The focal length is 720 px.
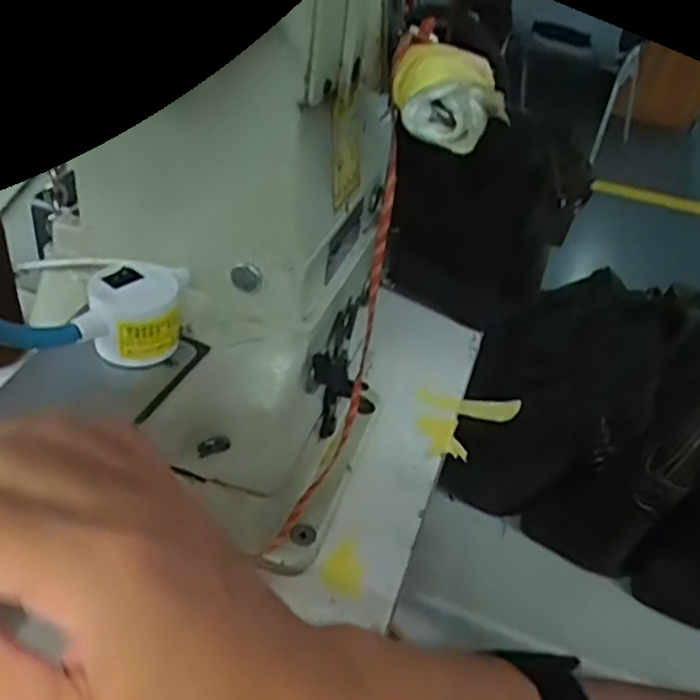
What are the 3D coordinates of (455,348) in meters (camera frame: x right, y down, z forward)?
(0.088, -0.002, 0.600)

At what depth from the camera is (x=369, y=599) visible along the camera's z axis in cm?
41.5

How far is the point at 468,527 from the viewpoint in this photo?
694mm

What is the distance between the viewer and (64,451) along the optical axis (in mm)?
211

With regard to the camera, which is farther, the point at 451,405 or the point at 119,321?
the point at 451,405

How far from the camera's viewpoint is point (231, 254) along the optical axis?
32.8 cm

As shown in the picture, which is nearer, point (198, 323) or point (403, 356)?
point (198, 323)

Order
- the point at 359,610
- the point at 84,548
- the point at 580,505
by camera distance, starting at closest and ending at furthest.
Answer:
the point at 84,548 → the point at 359,610 → the point at 580,505

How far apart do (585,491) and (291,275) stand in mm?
398

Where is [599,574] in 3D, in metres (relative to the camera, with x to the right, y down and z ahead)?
(0.237, 0.213, 0.680)

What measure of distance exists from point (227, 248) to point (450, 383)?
0.922 feet

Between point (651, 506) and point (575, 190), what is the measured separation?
0.26m

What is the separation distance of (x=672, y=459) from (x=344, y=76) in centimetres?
42.7

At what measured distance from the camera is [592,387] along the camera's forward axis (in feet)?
1.93

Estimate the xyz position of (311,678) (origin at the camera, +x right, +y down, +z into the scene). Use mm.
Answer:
(-11, 96, 210)

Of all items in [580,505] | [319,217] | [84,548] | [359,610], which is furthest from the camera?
[580,505]

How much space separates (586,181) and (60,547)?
441mm

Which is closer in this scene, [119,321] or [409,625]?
[119,321]

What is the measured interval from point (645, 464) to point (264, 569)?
315mm

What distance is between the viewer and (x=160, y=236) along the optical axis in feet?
1.11

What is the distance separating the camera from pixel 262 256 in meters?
0.32

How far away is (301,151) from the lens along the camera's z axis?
298 mm

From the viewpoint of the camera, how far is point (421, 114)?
265 mm
